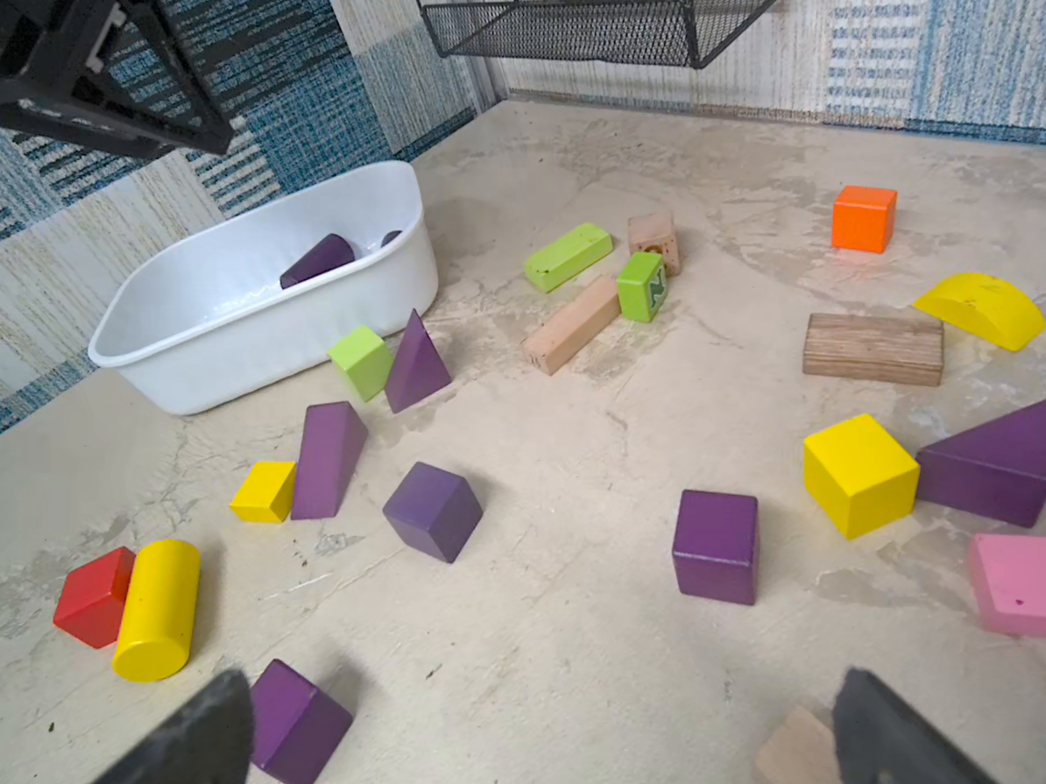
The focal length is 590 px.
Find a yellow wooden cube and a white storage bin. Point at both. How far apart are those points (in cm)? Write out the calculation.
Yellow wooden cube: pixel (862, 471), depth ≈ 22.9 cm
White storage bin: pixel (201, 332), depth ≈ 37.7 cm
Difference across the image ≈ 34.8 cm
Depth difference = 37.7 − 22.9 = 14.8 cm
Total distance = √(difference across the image² + depth difference²) = √(34.8² + 14.8²) = 37.8 cm
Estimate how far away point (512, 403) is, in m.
0.353
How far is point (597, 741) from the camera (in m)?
0.217
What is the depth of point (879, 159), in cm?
42.3
